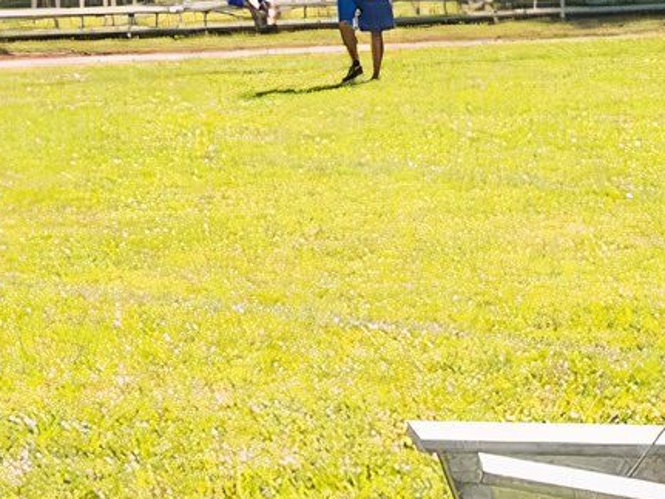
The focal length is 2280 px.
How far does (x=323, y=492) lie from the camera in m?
6.38

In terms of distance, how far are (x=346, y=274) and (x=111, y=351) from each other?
1815 millimetres

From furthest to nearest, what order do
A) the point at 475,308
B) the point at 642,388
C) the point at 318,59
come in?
the point at 318,59, the point at 475,308, the point at 642,388

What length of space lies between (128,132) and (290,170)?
2611 millimetres

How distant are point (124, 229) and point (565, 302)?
3181mm

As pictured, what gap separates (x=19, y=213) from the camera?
40.3 feet

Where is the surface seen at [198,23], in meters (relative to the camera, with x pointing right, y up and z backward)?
(-1.67, 2.81, -28.51)

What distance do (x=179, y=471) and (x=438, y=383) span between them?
1.29 metres

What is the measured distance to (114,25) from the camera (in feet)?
92.8

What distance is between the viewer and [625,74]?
19.6m

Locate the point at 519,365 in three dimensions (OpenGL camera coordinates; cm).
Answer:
(65, -40, -791)

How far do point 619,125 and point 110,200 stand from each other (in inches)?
171

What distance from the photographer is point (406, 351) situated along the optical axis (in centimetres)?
826

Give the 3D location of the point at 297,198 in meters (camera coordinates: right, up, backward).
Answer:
(-0.19, 0.28, -12.51)

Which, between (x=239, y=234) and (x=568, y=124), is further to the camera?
(x=568, y=124)

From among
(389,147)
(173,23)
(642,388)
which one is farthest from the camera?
(173,23)

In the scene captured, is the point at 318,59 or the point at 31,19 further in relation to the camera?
the point at 31,19

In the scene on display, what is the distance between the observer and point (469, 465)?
406 cm

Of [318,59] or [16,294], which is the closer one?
[16,294]

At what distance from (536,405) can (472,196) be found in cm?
503

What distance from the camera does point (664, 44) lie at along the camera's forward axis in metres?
23.7

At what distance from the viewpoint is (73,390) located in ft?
25.7

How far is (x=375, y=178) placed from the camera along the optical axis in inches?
521
